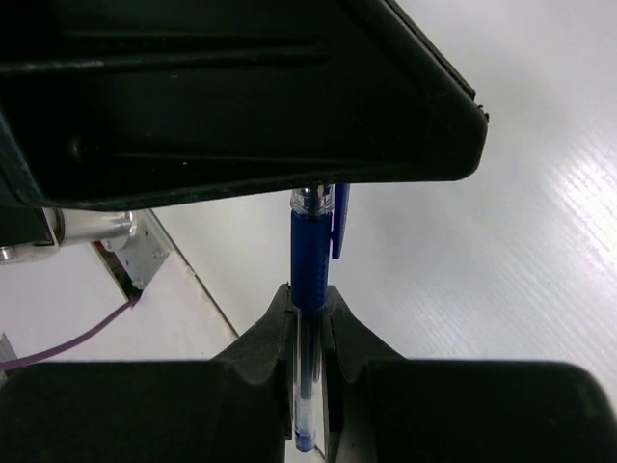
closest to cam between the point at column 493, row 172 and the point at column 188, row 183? The point at column 188, row 183.
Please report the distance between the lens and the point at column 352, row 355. 80 mm.
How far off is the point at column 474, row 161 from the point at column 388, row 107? 20 mm.
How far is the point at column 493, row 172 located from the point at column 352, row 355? 223 mm.
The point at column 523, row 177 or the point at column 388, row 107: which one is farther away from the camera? The point at column 523, row 177.
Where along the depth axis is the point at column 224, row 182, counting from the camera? 71 mm.
